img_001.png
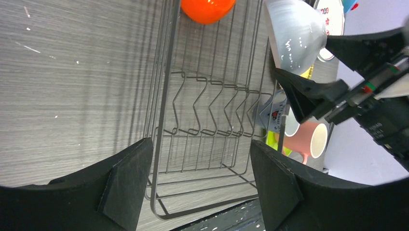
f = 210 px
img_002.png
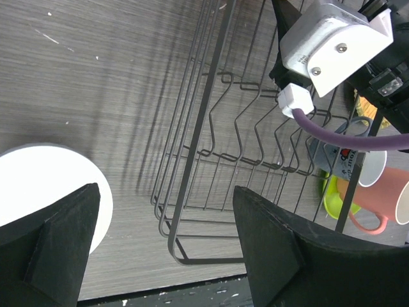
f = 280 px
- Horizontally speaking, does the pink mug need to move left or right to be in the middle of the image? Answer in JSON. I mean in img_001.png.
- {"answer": "left"}
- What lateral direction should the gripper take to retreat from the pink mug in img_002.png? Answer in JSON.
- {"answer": "left"}
